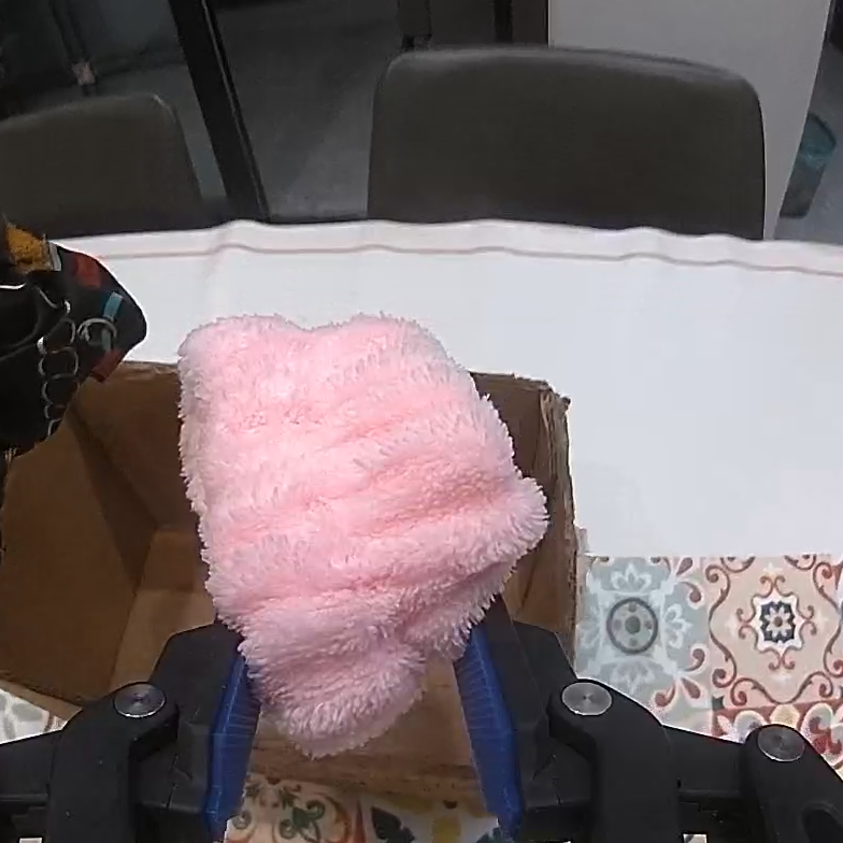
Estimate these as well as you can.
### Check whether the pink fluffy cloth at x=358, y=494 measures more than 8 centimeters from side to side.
no

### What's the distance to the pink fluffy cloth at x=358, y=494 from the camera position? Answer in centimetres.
about 9.8 centimeters

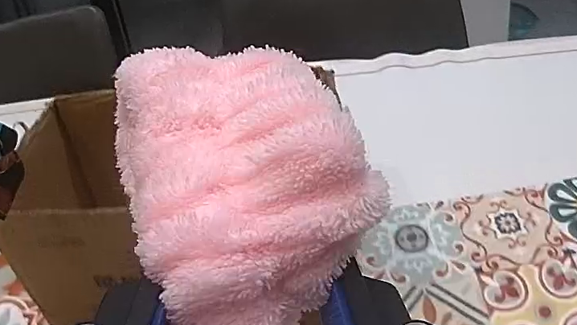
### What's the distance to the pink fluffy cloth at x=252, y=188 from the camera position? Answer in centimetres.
about 9.7 centimeters

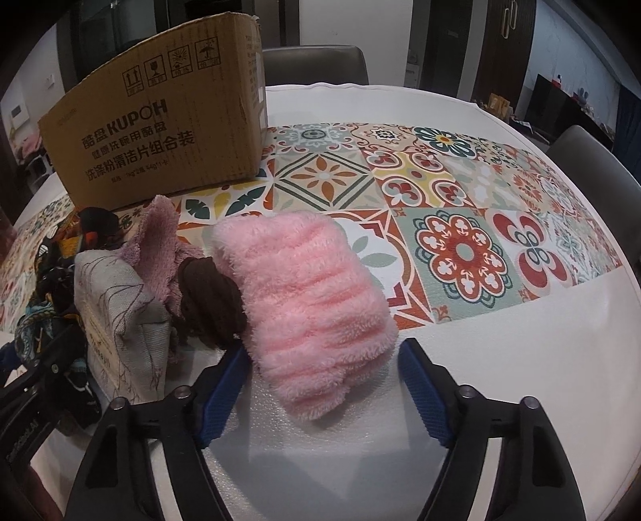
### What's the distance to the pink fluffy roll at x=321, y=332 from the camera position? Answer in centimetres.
about 8.5 centimeters

